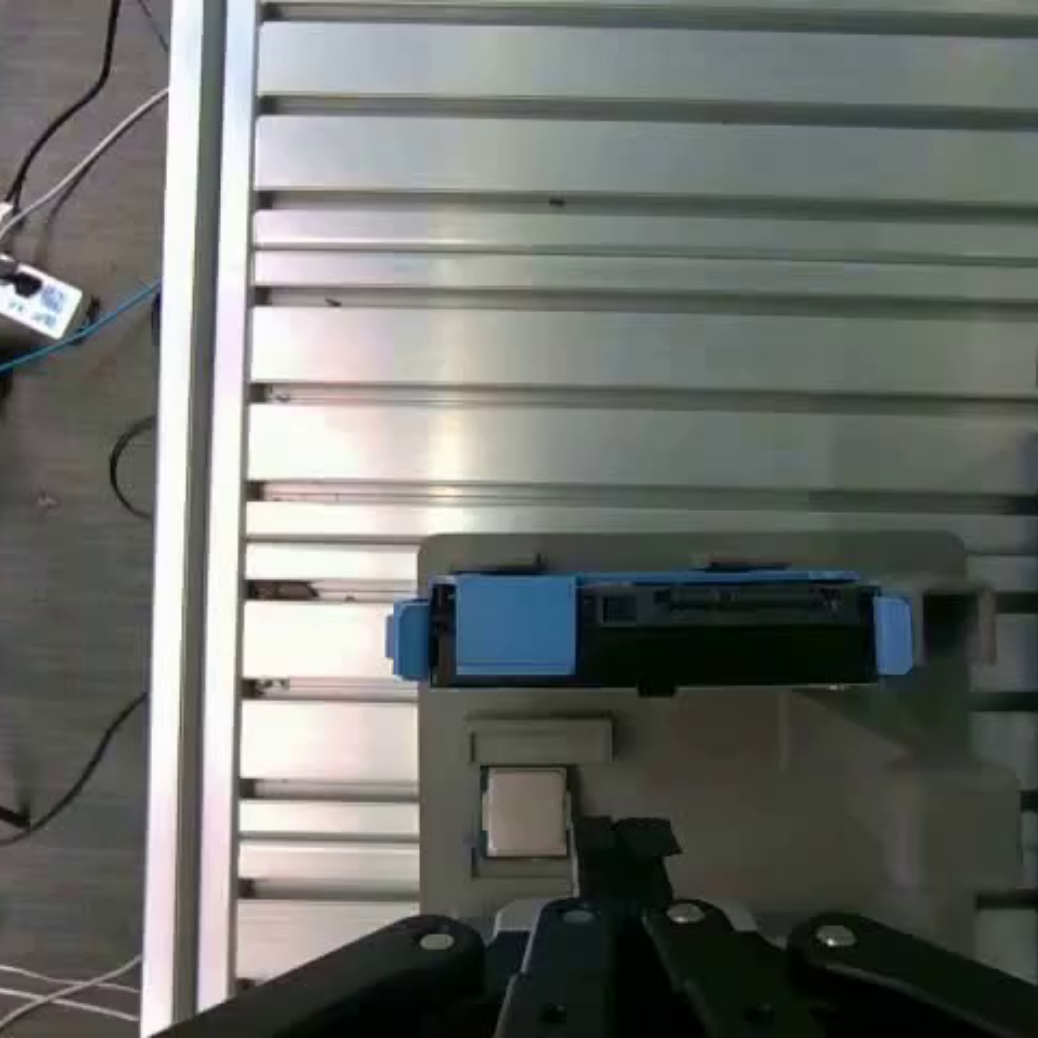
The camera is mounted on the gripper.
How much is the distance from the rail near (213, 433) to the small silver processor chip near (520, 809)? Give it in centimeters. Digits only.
19.4
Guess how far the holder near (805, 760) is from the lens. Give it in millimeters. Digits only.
335
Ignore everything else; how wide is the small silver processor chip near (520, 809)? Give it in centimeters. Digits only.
3.3
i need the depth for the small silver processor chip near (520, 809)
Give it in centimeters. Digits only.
32.5
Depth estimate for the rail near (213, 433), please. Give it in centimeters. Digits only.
34.9
